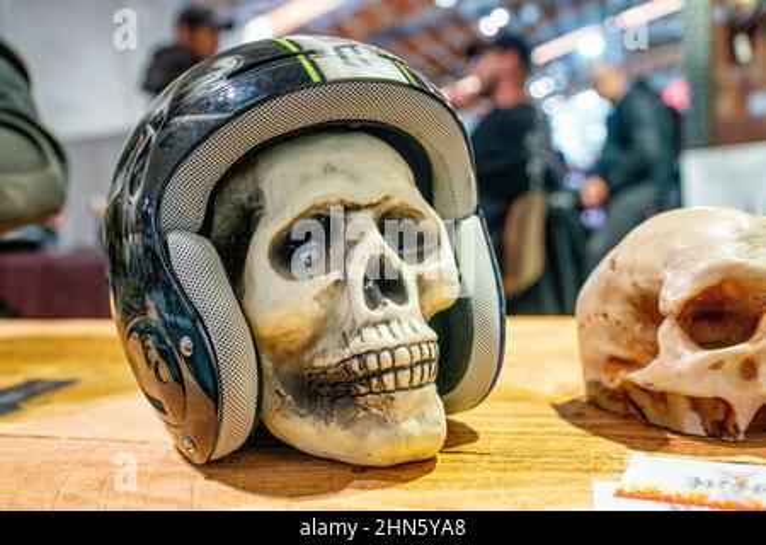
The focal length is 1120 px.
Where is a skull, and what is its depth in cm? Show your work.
Location: (341, 297)
Edge pixels: (303, 137), (378, 464)
Size in pixels = √((378 − 303)² + (464 − 137)²) = 335 px
Physical size ≈ 21.3 cm
Distance from the camera = focal length × physical size / size in pixels = 1120 × 21.3 / 335 = 71.2 cm
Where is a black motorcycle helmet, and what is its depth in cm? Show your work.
Location: (189, 268)
Edge pixels: (128, 356), (428, 84)
Size in pixels = √((428 − 128)² + (356 − 84)²) = 405 px
Physical size ≈ 25.2 cm
Distance from the camera = focal length × physical size / size in pixels = 1120 × 25.2 / 405 = 69.7 cm
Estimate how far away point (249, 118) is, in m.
0.682
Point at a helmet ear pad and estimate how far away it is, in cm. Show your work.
Location: (220, 336)
Edge pixels: (193, 234), (245, 440)
Size in pixels = √((245 − 193)² + (440 − 234)²) = 212 px
Physical size ≈ 13.0 cm
Distance from the camera = focal length × physical size / size in pixels = 1120 × 13.0 / 212 = 68.7 cm
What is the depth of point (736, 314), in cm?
75.8
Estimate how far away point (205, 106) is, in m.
0.686
